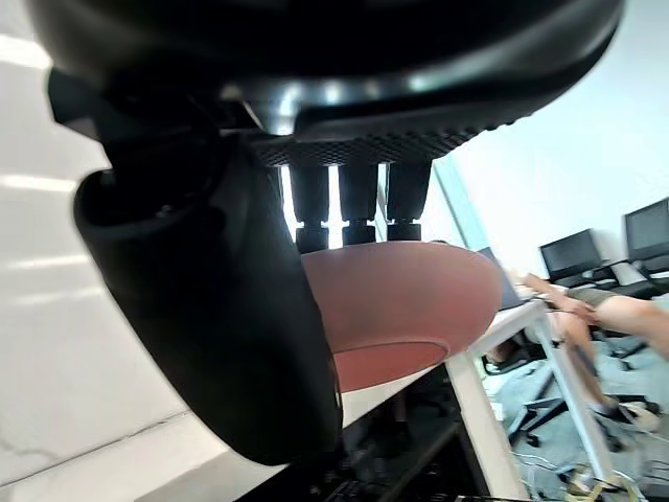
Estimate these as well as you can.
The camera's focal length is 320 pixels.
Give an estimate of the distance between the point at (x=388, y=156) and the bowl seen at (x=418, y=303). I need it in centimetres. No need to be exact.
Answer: 5
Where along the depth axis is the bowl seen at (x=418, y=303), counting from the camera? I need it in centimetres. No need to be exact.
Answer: 11
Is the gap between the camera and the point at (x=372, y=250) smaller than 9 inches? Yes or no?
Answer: yes
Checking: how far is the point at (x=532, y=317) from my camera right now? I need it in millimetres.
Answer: 1043
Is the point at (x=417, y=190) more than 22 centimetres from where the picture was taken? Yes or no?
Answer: no
